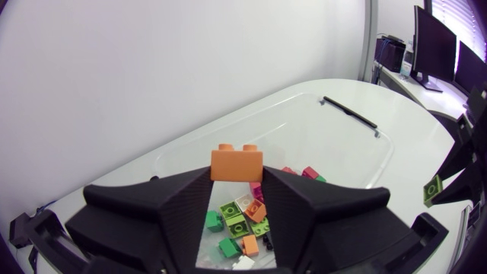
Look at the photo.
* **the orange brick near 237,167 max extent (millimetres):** 29
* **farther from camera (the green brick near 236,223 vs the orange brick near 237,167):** green brick
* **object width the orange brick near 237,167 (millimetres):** 17
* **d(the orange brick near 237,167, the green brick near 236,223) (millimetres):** 211
